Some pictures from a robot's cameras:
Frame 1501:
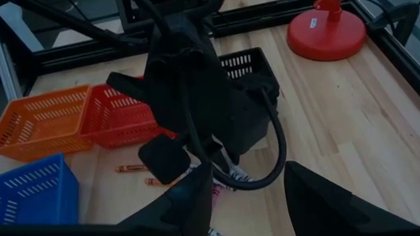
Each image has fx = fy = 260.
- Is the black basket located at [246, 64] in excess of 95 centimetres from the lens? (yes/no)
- no
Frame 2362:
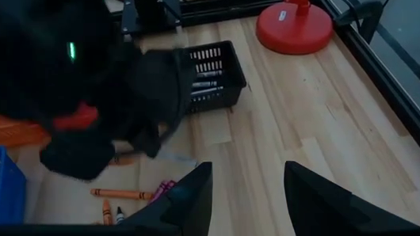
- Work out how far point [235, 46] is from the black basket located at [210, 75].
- 9.8 centimetres
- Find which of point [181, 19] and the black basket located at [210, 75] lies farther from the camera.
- point [181, 19]
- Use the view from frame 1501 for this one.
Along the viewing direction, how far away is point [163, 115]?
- 19.7 centimetres
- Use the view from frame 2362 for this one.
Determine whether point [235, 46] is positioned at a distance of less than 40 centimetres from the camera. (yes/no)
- no
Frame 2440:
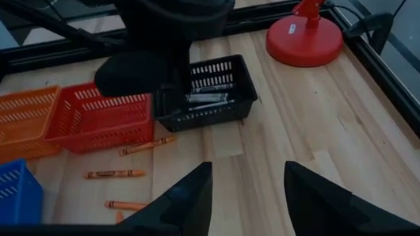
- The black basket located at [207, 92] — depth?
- 45.9 centimetres
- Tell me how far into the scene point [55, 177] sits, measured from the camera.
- 39.3 centimetres
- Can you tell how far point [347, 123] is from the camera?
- 38.3 centimetres
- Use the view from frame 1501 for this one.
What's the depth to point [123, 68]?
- 57.6 centimetres
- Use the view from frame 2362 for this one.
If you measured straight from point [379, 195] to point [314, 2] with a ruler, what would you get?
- 43.5 centimetres
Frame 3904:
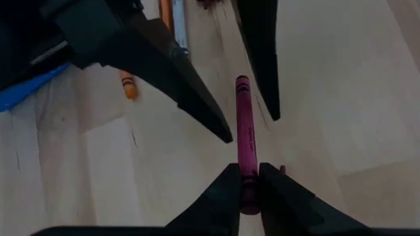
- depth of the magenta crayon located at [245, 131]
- 11.7 centimetres
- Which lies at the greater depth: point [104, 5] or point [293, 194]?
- point [104, 5]
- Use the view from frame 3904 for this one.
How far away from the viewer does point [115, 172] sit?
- 20.1 centimetres
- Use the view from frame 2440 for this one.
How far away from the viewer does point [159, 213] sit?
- 6.3 centimetres
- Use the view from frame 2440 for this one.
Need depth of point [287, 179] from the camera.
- 9.8 centimetres
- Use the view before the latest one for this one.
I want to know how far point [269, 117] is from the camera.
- 41.2 centimetres
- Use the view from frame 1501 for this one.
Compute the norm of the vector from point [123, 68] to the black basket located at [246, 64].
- 27.4 centimetres
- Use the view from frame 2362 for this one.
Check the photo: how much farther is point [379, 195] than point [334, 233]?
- 23.8 centimetres
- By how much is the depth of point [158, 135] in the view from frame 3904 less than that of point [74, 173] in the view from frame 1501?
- 22.2 centimetres
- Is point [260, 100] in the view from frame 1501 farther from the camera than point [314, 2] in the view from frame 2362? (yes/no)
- no
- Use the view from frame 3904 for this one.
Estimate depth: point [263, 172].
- 9.3 centimetres
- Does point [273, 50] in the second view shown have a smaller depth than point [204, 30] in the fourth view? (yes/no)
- no
